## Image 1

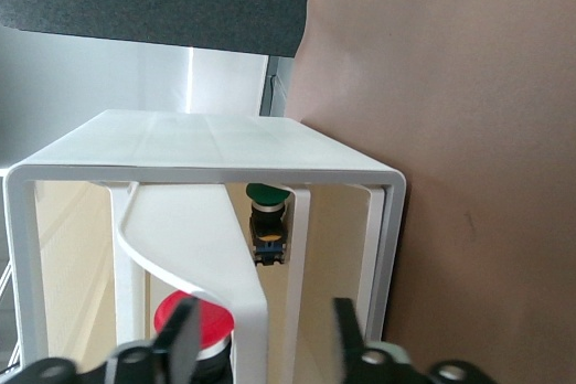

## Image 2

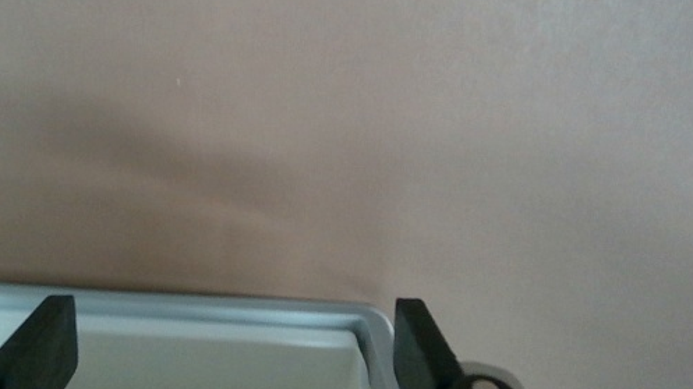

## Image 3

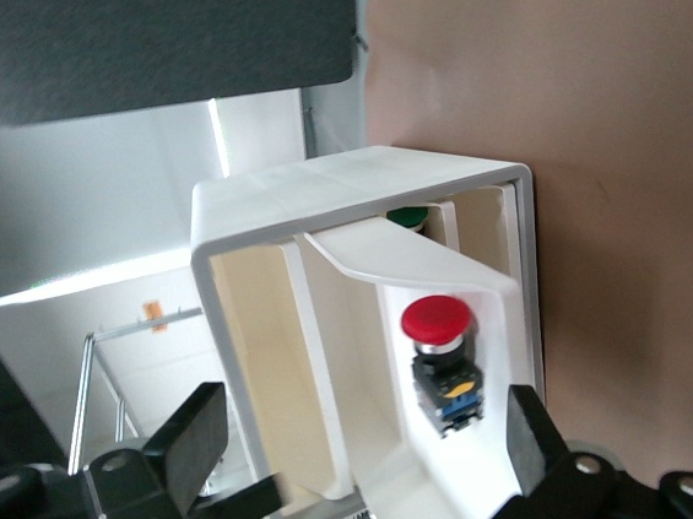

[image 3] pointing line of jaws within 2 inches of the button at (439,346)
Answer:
yes
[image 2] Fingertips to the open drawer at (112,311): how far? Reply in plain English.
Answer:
Distance from the fingertips to the open drawer at (112,311): 5.2 inches.
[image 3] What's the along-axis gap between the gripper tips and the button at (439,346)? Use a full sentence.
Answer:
For the fingertips to be even with the button at (439,346), the arm must advance 3.7 inches.
